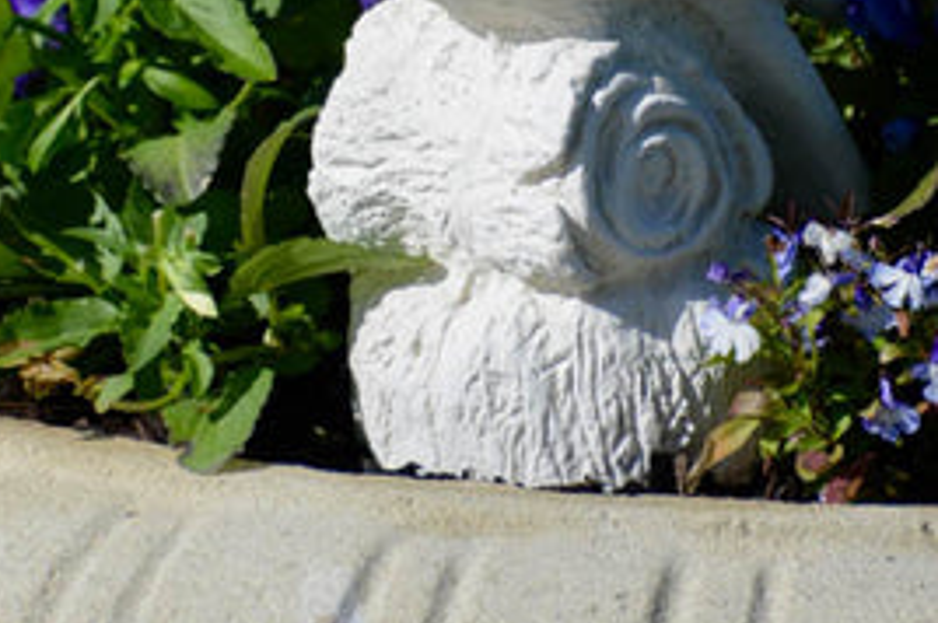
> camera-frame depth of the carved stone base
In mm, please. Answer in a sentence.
The z-distance from the camera to the carved stone base is 1115 millimeters.
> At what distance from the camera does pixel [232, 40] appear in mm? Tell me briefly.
Pixel [232, 40] appears at a camera distance of 1204 millimeters.
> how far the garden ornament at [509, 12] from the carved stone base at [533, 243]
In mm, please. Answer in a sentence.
Taking depth into account, the garden ornament at [509, 12] and the carved stone base at [533, 243] are 69 millimeters apart.
